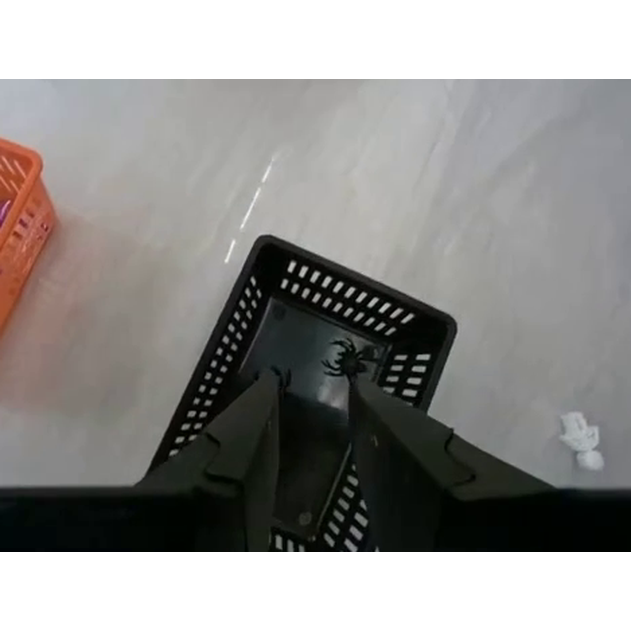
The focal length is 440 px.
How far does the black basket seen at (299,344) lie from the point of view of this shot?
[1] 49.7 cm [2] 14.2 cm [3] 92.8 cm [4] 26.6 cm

4

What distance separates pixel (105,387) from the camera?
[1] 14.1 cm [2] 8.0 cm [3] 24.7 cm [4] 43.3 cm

3

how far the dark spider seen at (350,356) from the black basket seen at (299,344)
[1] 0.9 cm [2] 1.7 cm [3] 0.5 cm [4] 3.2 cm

4

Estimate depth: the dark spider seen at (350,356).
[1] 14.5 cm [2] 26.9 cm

2

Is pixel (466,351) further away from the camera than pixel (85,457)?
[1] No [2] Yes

2

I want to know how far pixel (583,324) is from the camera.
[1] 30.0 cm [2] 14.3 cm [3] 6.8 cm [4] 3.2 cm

1

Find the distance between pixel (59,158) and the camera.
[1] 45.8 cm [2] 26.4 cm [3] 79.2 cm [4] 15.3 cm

2

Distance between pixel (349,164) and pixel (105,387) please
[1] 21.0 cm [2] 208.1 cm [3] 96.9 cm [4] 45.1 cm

1

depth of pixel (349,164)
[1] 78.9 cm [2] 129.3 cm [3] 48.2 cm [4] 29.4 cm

4

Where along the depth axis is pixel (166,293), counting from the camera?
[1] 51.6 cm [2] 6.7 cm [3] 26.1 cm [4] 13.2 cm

3

